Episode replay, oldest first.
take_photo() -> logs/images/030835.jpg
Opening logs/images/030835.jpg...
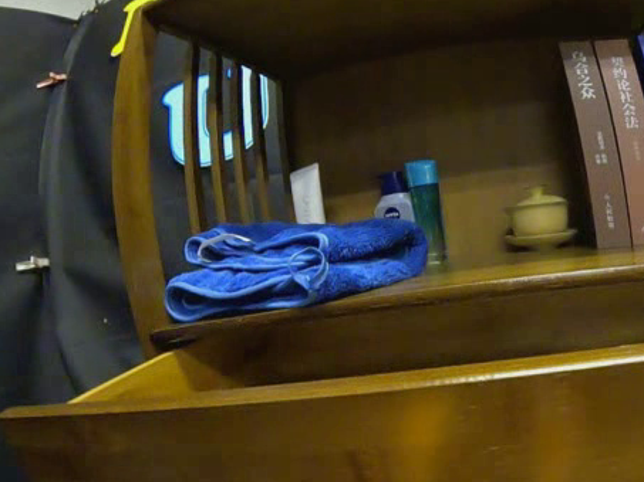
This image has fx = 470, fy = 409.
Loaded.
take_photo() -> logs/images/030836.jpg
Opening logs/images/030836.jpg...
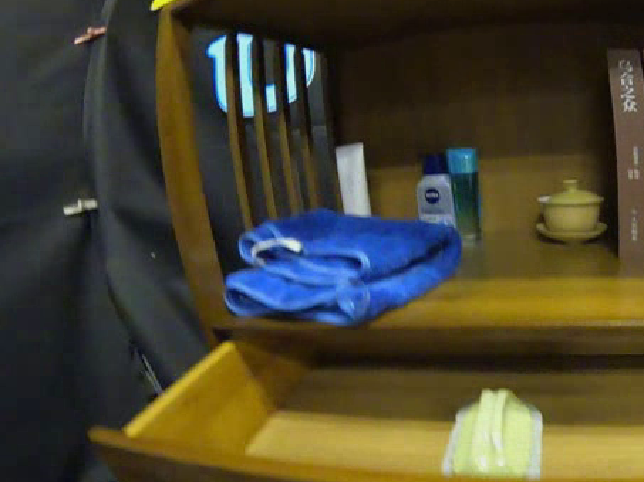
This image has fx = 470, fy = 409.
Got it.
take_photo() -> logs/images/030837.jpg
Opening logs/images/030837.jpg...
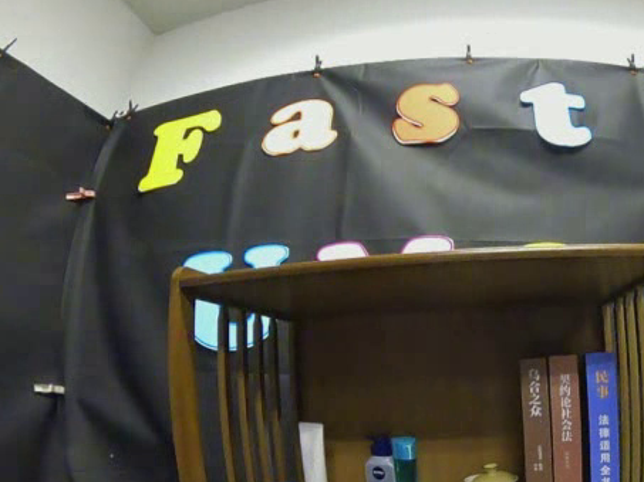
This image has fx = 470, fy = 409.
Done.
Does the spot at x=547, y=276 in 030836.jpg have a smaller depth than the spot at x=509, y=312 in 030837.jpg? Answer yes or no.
yes

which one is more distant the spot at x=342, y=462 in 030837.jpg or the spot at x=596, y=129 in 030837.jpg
spot at x=596, y=129 in 030837.jpg

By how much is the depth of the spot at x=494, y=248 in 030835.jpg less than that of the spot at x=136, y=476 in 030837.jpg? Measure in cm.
63.0

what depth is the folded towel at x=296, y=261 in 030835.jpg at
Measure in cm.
33.7

